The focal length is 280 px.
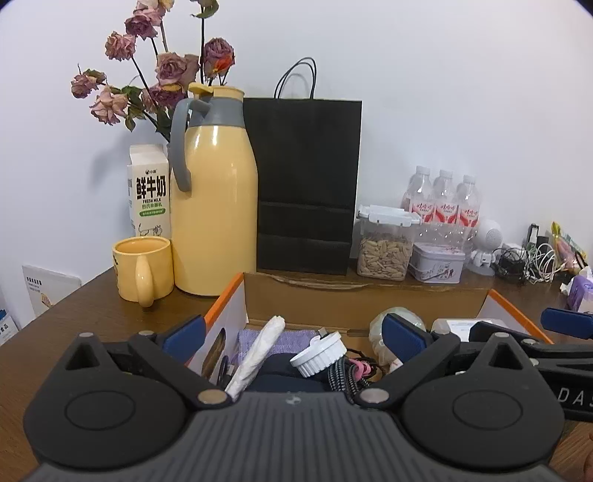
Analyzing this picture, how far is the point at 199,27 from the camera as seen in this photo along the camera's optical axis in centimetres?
49.3

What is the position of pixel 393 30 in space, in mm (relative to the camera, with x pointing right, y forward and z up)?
(233, 472, 512)

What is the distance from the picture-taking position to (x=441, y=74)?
494mm

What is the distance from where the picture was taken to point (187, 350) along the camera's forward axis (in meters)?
0.115

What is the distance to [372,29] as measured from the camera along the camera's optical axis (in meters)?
0.477

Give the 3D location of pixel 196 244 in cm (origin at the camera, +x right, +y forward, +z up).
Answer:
(-13.8, 37.5, 0.4)

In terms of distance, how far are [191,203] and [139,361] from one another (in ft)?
1.023

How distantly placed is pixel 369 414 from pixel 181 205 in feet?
1.207

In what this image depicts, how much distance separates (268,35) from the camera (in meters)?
0.498

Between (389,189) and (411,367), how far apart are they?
571mm

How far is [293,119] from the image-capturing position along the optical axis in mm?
462

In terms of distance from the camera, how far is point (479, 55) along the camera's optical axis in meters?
0.461

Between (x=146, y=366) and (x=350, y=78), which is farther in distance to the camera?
(x=350, y=78)

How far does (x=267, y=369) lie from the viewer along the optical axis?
19.7 centimetres

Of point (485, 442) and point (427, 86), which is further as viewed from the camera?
point (427, 86)

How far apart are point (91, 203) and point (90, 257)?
0.555 ft

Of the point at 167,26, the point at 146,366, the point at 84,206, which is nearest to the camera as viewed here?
the point at 146,366
